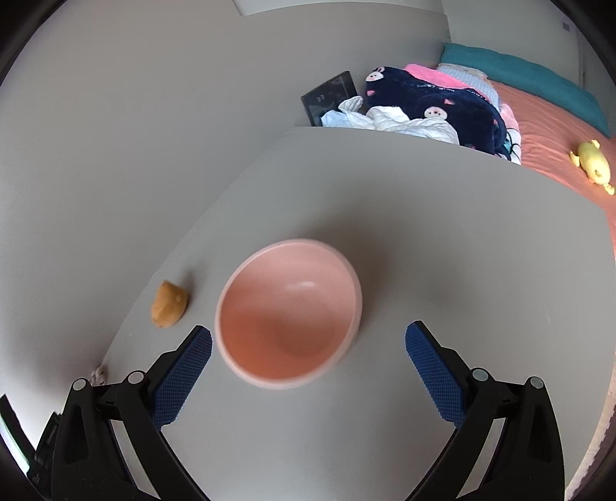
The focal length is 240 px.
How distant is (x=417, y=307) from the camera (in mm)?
151

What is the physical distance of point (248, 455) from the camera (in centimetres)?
12.6

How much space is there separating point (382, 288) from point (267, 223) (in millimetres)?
139

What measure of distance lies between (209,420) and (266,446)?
5.5 cm

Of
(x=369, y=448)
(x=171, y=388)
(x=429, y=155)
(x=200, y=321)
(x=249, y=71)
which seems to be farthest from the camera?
(x=249, y=71)

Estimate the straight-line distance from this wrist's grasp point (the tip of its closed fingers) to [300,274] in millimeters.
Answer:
45

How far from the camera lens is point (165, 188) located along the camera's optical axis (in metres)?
0.248

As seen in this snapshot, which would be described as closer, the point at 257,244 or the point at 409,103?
the point at 257,244

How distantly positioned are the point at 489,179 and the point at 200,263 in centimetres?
33.3

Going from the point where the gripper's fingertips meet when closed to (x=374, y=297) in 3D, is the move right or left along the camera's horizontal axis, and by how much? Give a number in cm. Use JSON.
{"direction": "right", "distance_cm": 4.7}

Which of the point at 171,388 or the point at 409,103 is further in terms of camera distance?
the point at 409,103

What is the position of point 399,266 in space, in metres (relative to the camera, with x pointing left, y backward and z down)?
(-0.071, -0.173, 0.004)

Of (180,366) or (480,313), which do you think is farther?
(480,313)

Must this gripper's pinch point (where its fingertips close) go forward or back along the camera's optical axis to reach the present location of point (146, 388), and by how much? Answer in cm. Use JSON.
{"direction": "back", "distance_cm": 7.1}

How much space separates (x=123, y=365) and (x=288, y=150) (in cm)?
37.5

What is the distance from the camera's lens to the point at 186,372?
7.7 cm

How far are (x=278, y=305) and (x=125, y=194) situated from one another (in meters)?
0.226

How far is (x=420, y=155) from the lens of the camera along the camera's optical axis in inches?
9.08

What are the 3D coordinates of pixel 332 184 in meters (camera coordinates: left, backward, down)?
(-0.027, -0.248, -0.084)

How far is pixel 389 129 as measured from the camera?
1.120 feet

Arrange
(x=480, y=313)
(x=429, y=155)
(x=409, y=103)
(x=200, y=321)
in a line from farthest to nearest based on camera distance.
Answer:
(x=409, y=103), (x=429, y=155), (x=200, y=321), (x=480, y=313)

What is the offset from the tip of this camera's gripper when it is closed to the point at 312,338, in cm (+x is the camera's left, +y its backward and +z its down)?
(-0.3, -3.2, 1.8)

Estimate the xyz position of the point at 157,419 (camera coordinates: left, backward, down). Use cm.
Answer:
(4.9, -5.2, 5.2)

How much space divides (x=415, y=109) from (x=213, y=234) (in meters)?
0.430

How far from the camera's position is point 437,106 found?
0.328 m

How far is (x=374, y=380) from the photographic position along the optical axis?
13.5cm

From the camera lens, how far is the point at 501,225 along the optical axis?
156 mm
